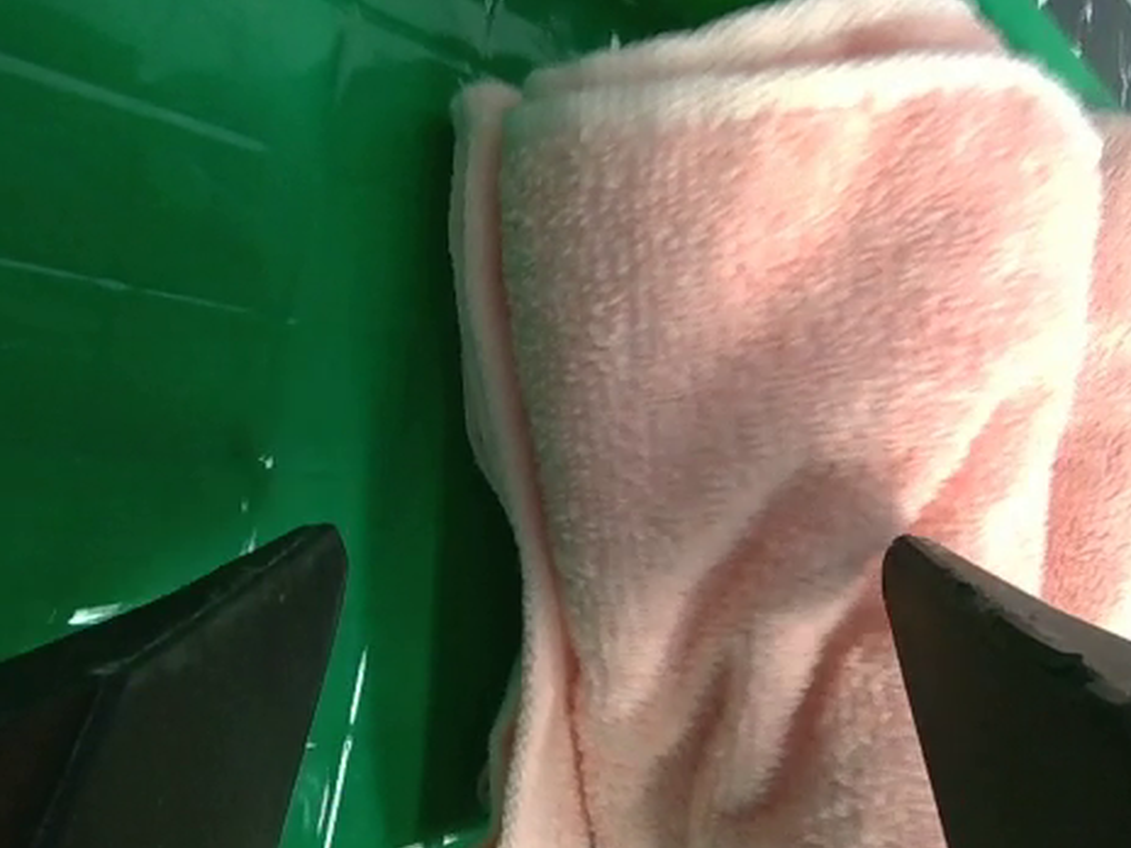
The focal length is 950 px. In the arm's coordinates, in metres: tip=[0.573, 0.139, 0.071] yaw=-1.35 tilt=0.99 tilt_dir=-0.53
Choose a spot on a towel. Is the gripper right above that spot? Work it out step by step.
Towel: pixel (773, 249)
Where the gripper would land: (610, 551)
Offset right in the picture ≈ 0.013 m
Offset up in the picture ≈ 0.047 m
Picture right, in the arm's axes = (cos(yaw), sin(yaw)) = (cos(-1.35), sin(-1.35)) = (0.219, -0.976)
Picture up, in the arm's axes = (-sin(yaw), cos(yaw)) = (0.976, 0.219)
Move = offset right · picture right + offset up · picture up = 0.013 · (0.219, -0.976) + 0.047 · (0.976, 0.219) = (0.049, -0.002) m
New position = tip + move = (0.573, 0.139) + (0.049, -0.002) = (0.622, 0.137) m
Distance to move = √(0.049² + (-0.002)²) = 0.049 m
Lined up (within 0.02 m)? 0.049 ≥ 0.02, so no
